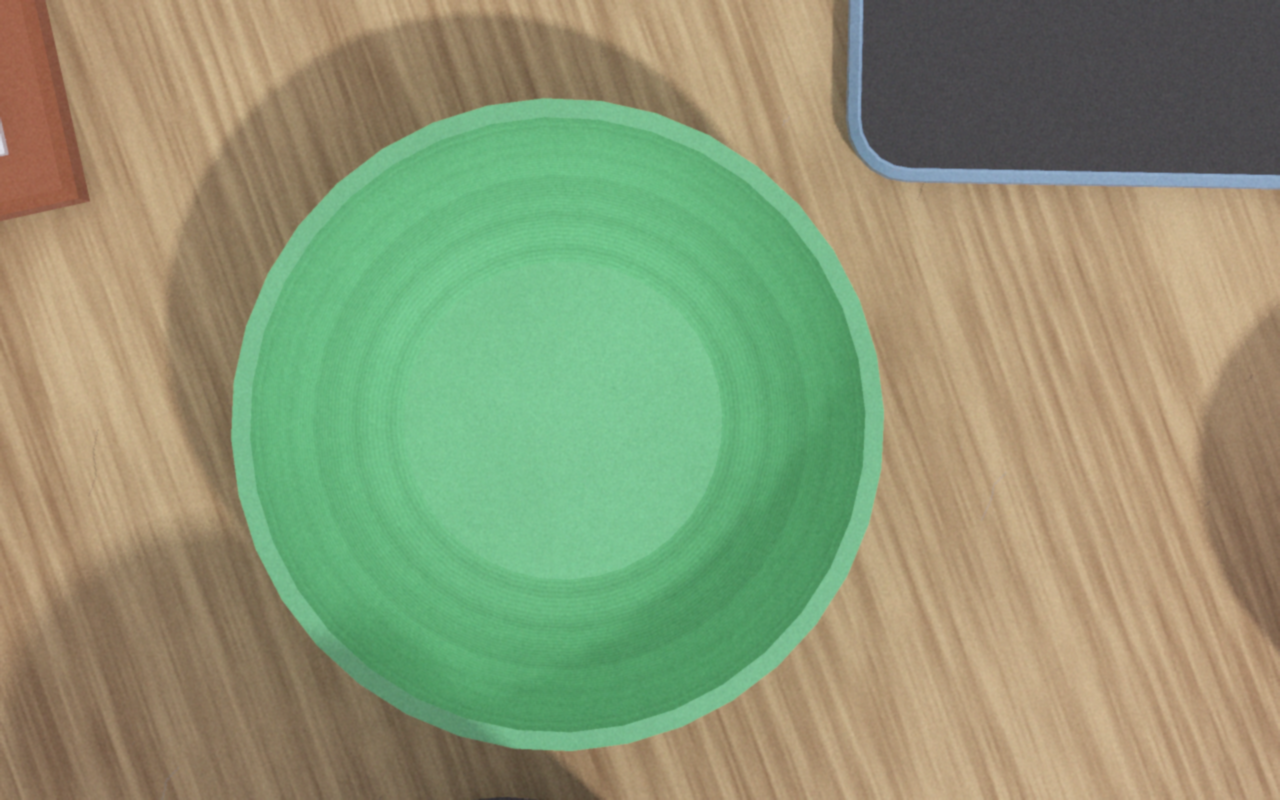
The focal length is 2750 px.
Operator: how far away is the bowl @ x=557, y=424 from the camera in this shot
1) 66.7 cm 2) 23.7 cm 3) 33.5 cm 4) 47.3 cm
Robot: 4
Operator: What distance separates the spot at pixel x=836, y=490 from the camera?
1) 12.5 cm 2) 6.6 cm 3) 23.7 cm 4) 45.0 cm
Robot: 4
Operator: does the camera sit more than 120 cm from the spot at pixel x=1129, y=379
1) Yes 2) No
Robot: 2
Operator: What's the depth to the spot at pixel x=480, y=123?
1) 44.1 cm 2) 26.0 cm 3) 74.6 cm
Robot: 1
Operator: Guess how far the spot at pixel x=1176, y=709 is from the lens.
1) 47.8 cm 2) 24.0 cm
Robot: 1
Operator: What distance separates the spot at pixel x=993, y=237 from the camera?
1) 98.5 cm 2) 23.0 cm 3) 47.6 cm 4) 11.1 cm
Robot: 3
